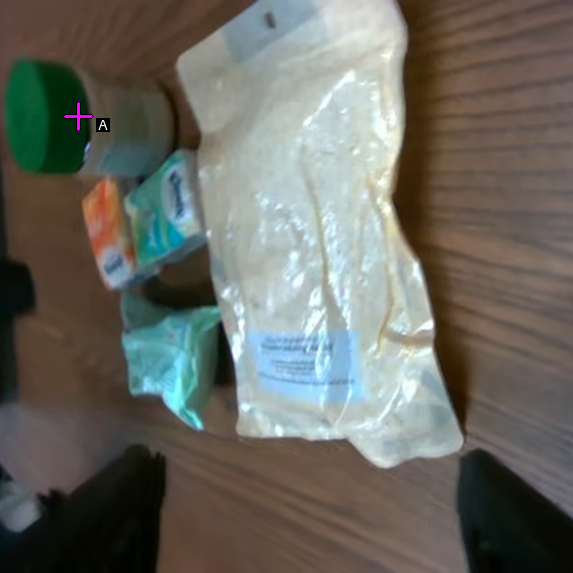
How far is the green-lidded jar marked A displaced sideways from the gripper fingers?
left by 14.0 cm

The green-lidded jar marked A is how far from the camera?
29.2 cm

